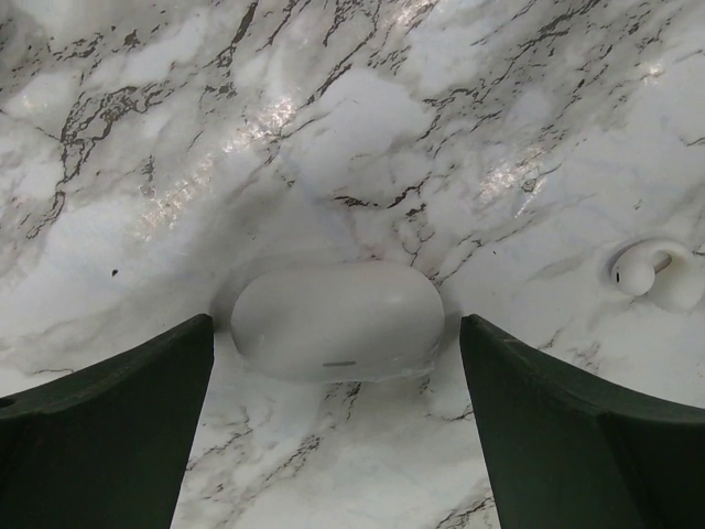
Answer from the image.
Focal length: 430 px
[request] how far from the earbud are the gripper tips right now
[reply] The earbud is 11 centimeters away.
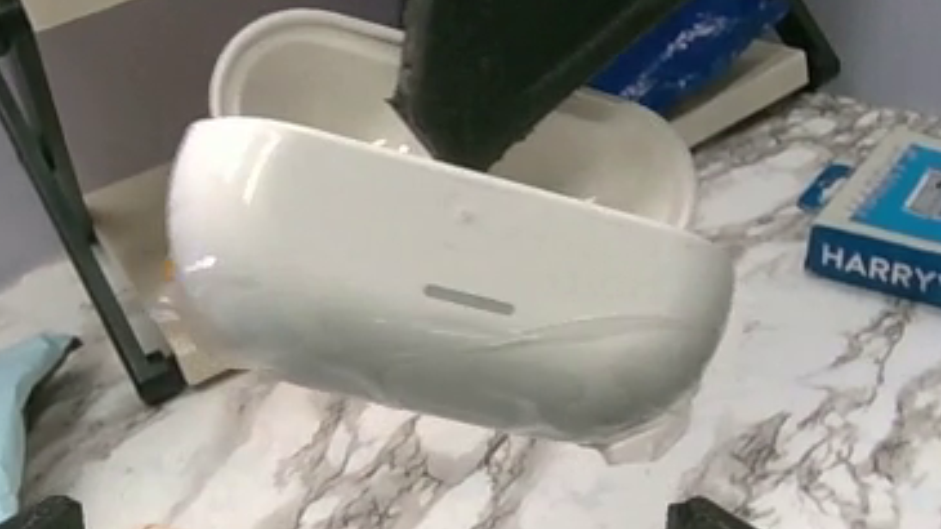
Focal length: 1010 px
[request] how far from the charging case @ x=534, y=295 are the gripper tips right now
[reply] The charging case @ x=534, y=295 is 5 centimeters away.
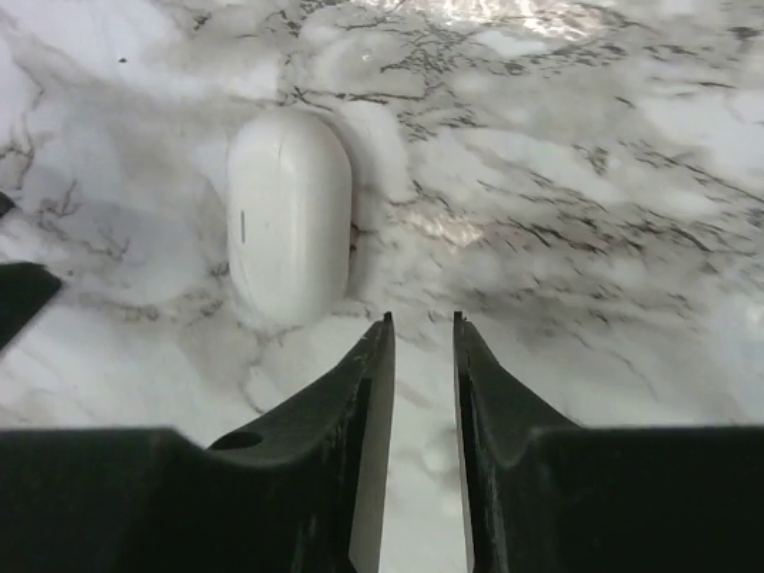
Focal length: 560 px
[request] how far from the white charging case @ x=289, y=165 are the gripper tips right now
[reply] The white charging case is 6 centimeters away.
